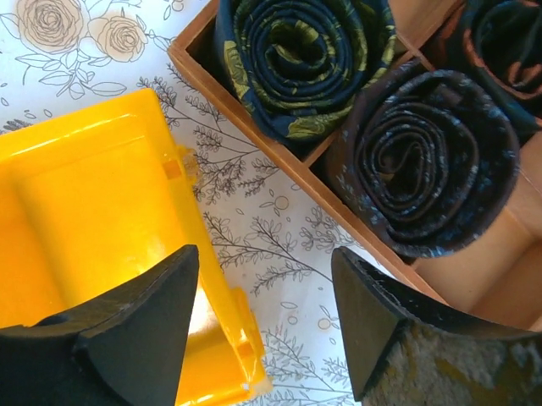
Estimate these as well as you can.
the spot at x=193, y=285 camera depth - 14 cm
nearer to lens (the spot at x=402, y=270 / the spot at x=150, y=323) - The spot at x=150, y=323
closest to lens, the spot at x=257, y=86 or the spot at x=457, y=306 - The spot at x=257, y=86
distance from camera to the spot at x=96, y=284 - 23 cm
camera depth of the spot at x=423, y=88 - 18 cm
distance from the spot at x=402, y=270 to the spot at x=150, y=323 - 15 cm
spatial distance the spot at x=257, y=86 to the spot at x=96, y=284 - 16 cm
